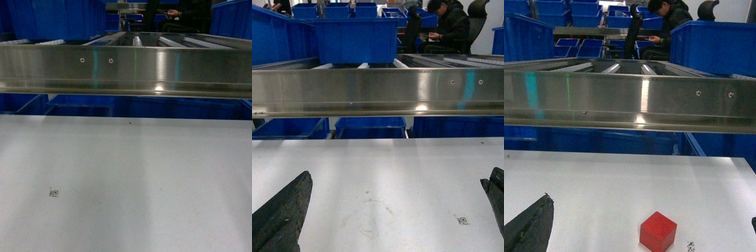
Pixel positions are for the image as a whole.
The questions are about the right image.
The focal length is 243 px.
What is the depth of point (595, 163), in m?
0.503
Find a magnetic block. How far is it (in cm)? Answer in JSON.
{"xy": [657, 233], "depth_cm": 30.8}
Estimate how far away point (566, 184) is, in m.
0.445
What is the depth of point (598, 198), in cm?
41.5
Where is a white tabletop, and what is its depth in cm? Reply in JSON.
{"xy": [585, 193], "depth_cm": 42.5}
